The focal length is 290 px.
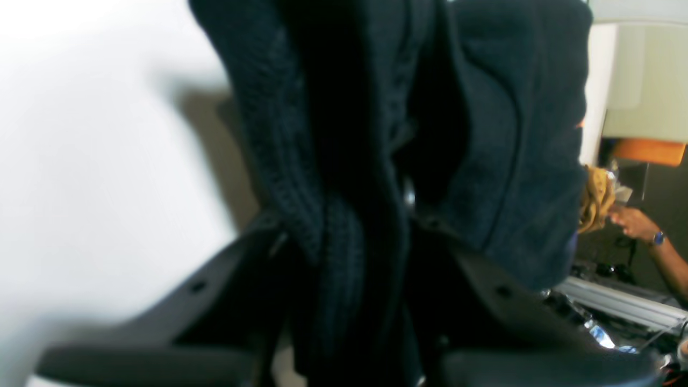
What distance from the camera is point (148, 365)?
0.038 m
